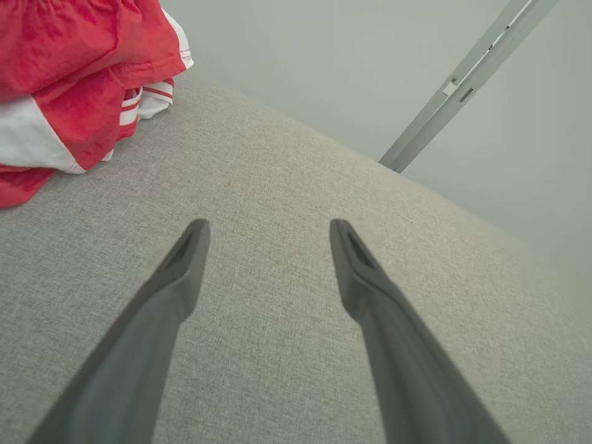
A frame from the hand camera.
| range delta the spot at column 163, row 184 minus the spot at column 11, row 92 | 97 mm |
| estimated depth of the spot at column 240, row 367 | 183 mm |
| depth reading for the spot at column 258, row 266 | 232 mm |
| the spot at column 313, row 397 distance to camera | 195 mm |
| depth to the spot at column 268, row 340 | 201 mm |
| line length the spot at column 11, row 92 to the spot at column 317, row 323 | 240 mm |
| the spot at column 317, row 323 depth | 227 mm |
